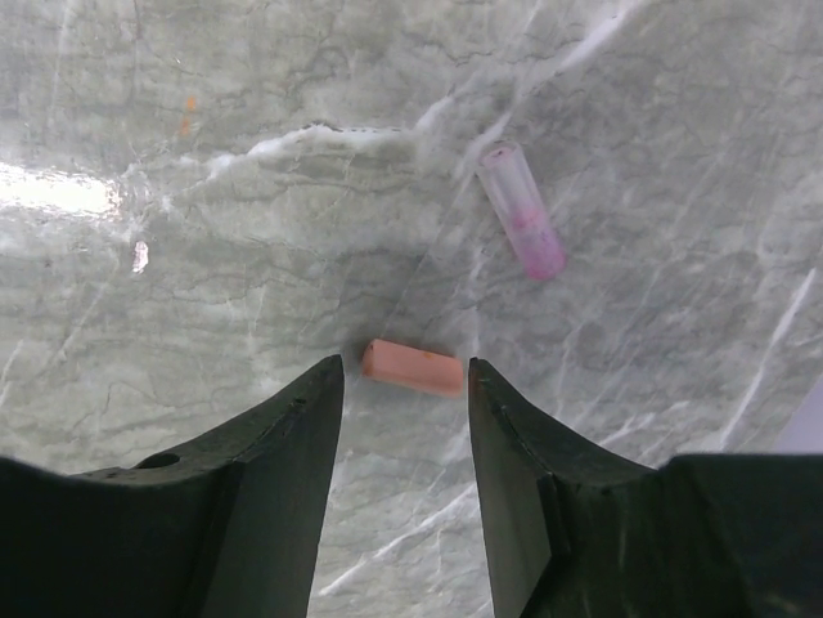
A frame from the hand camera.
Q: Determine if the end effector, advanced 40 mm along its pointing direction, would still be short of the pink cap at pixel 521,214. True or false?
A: False.
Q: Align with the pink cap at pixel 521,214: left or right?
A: Right.
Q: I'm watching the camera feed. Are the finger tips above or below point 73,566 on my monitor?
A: Above.
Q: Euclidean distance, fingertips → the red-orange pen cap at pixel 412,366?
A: 0.3 in.
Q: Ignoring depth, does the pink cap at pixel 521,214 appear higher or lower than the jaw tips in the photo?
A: Higher.
